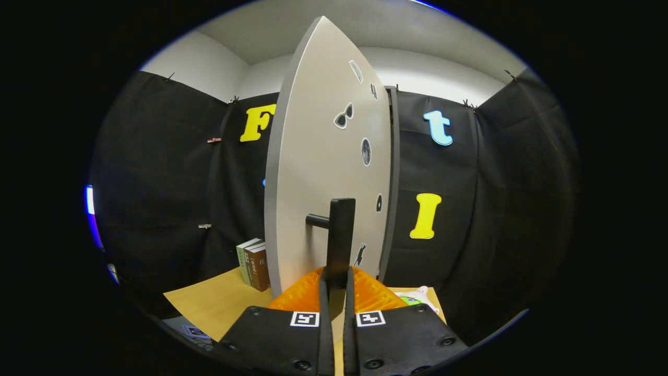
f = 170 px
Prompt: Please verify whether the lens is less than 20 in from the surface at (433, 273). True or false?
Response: False.

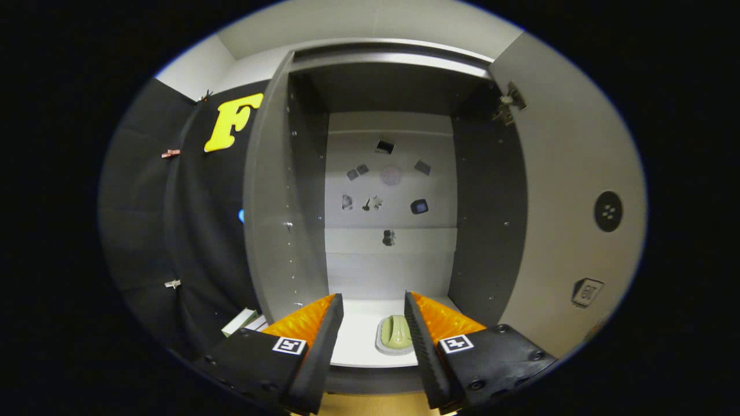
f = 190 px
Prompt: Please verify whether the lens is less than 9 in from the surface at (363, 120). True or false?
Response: False.

